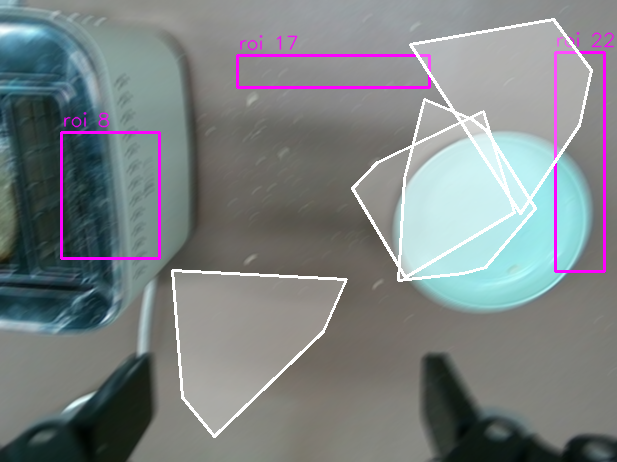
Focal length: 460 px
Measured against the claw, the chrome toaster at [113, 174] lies left.
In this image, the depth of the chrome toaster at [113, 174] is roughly 33cm.
